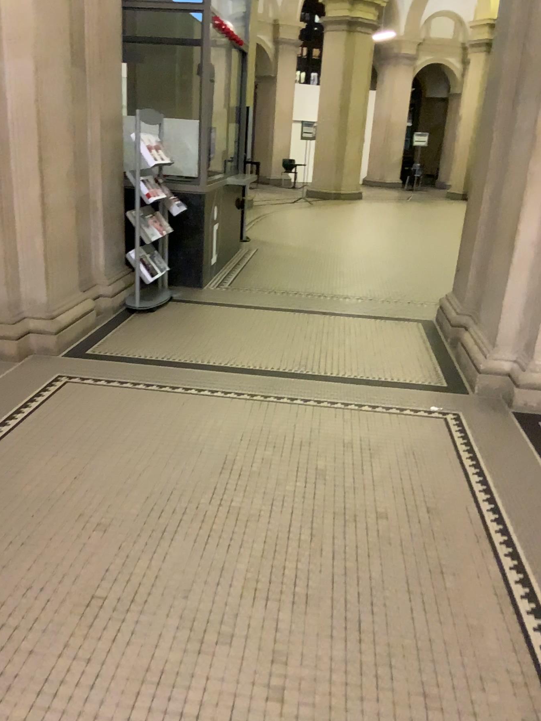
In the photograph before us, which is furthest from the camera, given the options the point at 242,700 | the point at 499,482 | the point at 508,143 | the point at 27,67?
the point at 508,143

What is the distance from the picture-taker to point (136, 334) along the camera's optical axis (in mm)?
4766

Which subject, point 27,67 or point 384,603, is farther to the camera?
point 27,67

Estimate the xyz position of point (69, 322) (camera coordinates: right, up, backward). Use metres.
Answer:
(-1.42, 0.27, -4.52)

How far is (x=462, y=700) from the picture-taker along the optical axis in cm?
182

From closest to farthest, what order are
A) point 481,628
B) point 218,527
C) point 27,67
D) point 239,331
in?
point 481,628
point 218,527
point 27,67
point 239,331

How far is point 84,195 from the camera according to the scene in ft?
15.8

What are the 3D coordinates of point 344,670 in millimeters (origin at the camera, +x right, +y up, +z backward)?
(217, -904, -1885)

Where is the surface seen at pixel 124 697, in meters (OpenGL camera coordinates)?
(-0.40, -0.92, -1.75)

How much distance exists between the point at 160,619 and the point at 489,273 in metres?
3.10

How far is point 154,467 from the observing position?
2.94m

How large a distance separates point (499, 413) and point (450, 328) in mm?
1129

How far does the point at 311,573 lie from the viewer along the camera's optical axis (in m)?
2.30

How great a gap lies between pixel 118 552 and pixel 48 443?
964 mm

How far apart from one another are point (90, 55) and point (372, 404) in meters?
3.31

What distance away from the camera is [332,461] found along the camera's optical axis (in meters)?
3.12

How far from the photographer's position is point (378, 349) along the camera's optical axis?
4709 mm

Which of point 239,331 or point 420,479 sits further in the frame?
point 239,331

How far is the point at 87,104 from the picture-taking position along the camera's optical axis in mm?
4770

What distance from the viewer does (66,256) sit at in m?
4.45

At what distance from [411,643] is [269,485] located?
1014 millimetres

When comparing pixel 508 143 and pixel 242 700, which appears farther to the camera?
pixel 508 143

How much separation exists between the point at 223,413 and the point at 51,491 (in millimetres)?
1126
